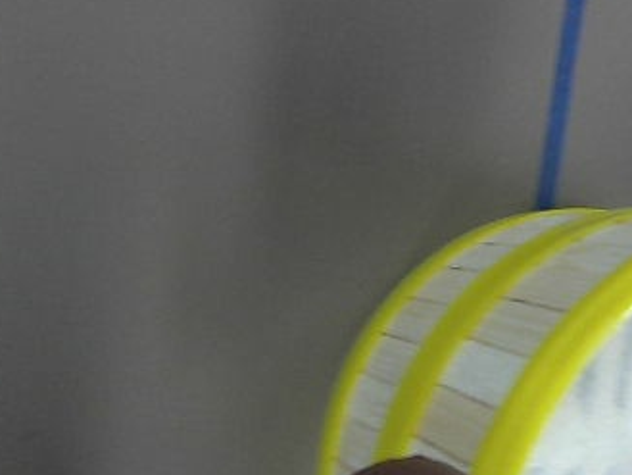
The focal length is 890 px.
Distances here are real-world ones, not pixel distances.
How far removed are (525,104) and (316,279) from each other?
0.387 feet

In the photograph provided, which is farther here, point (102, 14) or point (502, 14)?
point (502, 14)

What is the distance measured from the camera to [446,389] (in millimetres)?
284

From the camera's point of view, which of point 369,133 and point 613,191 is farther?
point 613,191

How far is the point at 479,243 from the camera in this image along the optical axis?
356 mm

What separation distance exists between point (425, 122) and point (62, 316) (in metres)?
0.162

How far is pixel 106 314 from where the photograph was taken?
32.5cm

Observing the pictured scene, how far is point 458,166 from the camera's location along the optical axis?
0.371 metres

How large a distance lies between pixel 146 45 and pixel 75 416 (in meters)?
0.138

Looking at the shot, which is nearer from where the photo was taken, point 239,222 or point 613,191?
point 239,222

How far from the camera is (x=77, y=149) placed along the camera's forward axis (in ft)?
1.050

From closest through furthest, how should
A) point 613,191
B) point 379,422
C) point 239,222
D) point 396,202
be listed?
point 379,422 < point 239,222 < point 396,202 < point 613,191

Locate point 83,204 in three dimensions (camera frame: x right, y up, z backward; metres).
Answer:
(-0.084, 0.012, -0.321)

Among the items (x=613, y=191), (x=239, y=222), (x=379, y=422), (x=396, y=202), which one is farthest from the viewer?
(x=613, y=191)

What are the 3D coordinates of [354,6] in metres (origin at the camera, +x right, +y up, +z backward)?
(0.015, 0.090, -0.353)

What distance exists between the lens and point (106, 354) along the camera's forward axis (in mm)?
326

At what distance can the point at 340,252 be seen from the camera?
35.5cm

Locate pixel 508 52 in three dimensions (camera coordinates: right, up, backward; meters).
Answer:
(0.080, 0.077, -0.376)

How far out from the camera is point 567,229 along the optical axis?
0.318 m

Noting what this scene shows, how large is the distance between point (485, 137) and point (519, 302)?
0.361ft

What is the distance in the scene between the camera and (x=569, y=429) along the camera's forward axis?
0.292 m

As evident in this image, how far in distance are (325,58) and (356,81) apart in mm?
15

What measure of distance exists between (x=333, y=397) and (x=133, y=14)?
0.165m
